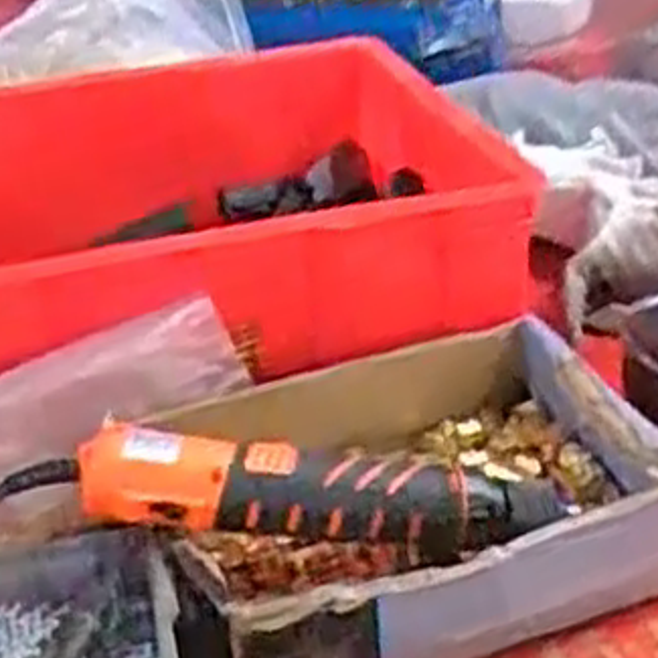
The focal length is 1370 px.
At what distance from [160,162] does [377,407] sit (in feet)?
1.103

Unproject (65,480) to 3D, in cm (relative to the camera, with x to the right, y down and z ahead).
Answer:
(-12.2, 7.0, 62.8)

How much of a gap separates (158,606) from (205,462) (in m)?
0.067

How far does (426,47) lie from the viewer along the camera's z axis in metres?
1.325

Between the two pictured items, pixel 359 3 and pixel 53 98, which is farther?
pixel 359 3

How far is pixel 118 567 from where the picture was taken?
61.8cm

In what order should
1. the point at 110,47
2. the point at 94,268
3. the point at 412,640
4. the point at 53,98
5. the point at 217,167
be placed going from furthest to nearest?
the point at 110,47
the point at 217,167
the point at 53,98
the point at 94,268
the point at 412,640

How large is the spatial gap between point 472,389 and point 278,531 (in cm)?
19.0

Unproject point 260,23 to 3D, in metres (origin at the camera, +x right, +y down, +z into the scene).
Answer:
(-0.069, -0.307, 1.368)

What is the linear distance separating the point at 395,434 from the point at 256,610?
20.9 cm

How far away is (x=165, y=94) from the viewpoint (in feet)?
3.073

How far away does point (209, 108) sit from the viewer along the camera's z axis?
0.965 meters

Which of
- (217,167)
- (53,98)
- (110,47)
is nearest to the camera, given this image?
(53,98)

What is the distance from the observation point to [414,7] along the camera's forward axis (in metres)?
1.345

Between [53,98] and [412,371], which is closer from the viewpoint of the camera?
[412,371]

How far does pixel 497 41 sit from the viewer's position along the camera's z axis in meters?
1.348

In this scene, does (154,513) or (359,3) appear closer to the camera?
(154,513)

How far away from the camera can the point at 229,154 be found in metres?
1.007

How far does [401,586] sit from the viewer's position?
576 millimetres

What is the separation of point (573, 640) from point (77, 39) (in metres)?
0.832

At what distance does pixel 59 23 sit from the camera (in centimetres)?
123.4

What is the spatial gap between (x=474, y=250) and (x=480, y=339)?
54mm

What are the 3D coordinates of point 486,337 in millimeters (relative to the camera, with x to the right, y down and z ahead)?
(87, 4, 767)
